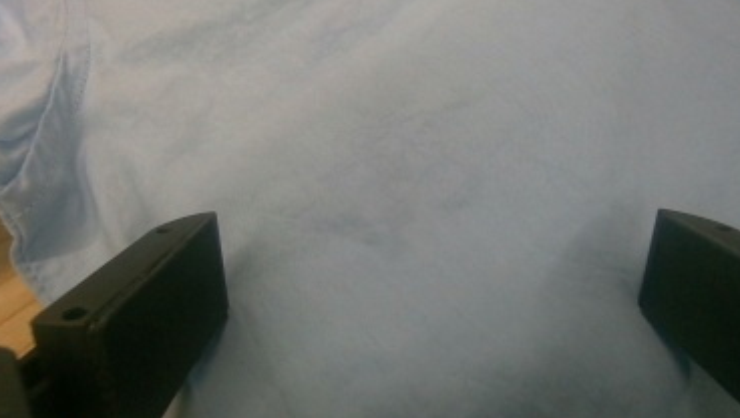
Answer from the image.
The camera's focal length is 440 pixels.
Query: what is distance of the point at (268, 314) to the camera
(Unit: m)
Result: about 0.091 m
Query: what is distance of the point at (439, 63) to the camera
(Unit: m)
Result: about 0.134 m
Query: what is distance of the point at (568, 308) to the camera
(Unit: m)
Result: about 0.089 m
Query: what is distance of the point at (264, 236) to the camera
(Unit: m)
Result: about 0.098 m
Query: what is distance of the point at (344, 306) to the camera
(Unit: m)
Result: about 0.091 m
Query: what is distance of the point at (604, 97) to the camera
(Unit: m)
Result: about 0.127 m
